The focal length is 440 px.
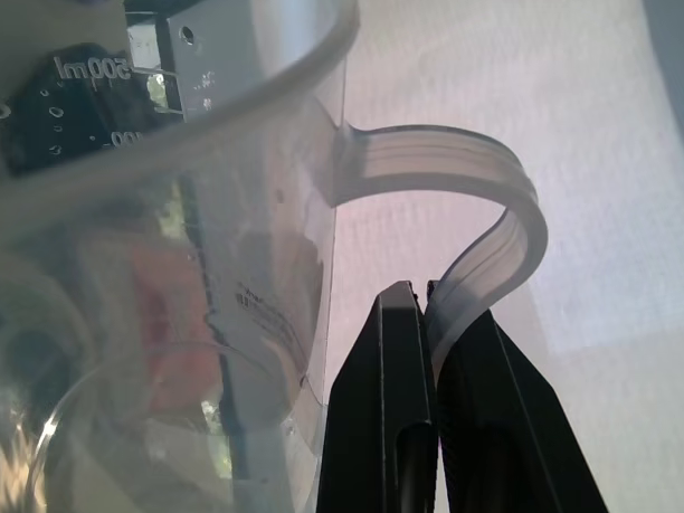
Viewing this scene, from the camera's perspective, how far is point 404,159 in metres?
0.068

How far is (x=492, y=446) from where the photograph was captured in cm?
6.1

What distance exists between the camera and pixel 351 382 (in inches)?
2.62

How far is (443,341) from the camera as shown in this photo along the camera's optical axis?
0.247 ft

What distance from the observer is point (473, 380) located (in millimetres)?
67

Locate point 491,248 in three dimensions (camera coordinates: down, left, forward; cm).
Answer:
(-0.1, -2.4, 7.1)

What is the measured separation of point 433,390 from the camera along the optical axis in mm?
66

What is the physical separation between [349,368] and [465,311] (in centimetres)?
2.2

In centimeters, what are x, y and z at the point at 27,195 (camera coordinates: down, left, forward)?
(-1.8, 9.4, 13.1)

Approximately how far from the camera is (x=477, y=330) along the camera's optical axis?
7.5cm

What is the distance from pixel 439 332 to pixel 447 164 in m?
0.029

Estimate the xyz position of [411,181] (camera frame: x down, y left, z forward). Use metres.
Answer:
(-0.012, -0.011, 0.068)

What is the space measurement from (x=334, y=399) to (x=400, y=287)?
25mm

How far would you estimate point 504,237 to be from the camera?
70 mm

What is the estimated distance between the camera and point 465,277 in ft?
0.245
